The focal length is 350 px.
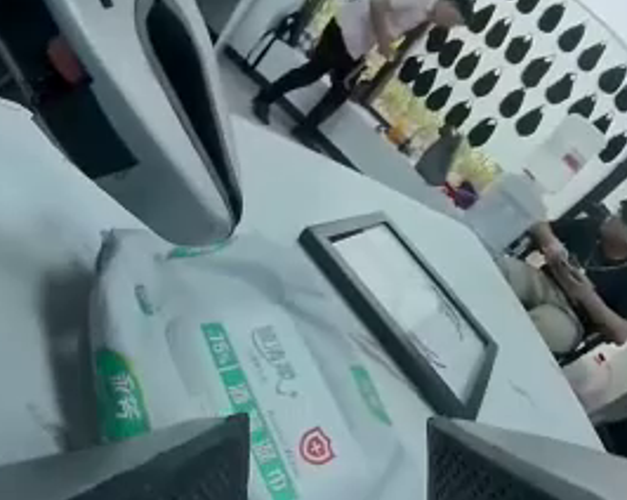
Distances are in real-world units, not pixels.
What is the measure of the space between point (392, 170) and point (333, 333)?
230.2 centimetres

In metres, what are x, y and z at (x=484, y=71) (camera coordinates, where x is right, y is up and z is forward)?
(1.177, 1.253, 2.153)

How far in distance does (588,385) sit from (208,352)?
2638mm

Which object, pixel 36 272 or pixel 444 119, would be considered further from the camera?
pixel 444 119

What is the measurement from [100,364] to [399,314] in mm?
239

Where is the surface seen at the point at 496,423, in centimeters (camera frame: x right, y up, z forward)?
(16.9, -16.3, 28.6)

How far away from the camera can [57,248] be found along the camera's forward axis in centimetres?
16.1

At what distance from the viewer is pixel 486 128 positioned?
226.7 centimetres

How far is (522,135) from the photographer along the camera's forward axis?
85.11 inches

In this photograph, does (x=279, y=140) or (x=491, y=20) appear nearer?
(x=279, y=140)

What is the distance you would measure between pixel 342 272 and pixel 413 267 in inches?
4.82

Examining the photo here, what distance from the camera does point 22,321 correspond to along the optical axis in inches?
5.09

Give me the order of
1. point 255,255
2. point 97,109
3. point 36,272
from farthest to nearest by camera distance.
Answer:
point 255,255
point 36,272
point 97,109

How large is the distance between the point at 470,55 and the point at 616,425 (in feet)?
8.01

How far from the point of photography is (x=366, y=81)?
8.358ft

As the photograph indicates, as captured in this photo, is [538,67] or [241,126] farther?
[538,67]

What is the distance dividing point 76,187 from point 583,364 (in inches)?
104.00

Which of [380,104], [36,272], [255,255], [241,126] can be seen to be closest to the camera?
[36,272]

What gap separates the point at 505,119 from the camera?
2185 millimetres

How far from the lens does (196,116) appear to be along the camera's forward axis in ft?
0.42

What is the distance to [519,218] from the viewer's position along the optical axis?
5.904ft

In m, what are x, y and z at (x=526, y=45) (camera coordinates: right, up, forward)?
(1.429, 1.400, 1.964)

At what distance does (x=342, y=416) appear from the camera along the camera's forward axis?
0.16m
